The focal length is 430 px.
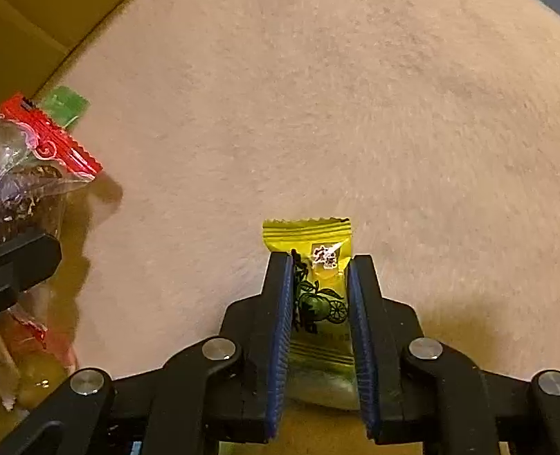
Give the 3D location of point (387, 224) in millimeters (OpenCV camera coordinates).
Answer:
(34, -1, 134)

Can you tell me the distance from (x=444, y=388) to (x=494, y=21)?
0.133 meters

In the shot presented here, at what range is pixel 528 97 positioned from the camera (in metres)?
0.126

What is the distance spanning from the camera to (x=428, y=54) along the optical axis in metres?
0.136

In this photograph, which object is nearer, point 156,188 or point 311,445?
point 311,445

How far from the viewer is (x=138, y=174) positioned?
15.5cm

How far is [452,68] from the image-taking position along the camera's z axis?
0.133 metres

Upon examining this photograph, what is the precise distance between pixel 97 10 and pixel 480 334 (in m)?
0.198

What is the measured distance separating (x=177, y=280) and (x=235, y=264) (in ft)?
0.074

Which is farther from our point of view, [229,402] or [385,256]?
[385,256]

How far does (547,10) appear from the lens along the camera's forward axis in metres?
0.127

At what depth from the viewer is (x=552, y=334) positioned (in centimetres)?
11.8

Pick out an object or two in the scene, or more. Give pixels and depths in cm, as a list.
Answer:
- yellow candy wrapper (316, 269): 11.5 cm

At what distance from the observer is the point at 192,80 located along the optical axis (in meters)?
0.154

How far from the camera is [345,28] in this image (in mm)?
143

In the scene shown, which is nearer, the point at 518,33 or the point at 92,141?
the point at 518,33

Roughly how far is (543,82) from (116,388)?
159mm

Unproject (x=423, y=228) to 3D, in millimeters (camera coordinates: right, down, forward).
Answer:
(46, 1, 131)
